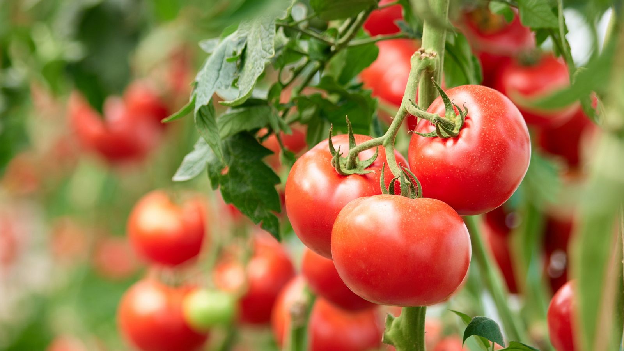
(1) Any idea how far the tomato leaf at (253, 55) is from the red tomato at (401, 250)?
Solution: 12.9 centimeters.
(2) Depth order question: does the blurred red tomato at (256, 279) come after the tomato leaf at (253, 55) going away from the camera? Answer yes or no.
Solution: Yes.
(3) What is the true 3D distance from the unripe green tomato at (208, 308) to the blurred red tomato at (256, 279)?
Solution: 6.1 centimeters.
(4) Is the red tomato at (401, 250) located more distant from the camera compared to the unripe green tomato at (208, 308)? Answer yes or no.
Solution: No.
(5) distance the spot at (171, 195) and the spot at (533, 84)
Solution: 35.8 centimeters.
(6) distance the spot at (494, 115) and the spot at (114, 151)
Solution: 59.7 centimeters.
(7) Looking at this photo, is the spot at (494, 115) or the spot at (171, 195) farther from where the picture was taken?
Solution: The spot at (171, 195).
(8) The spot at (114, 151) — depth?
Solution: 97.3 centimeters.
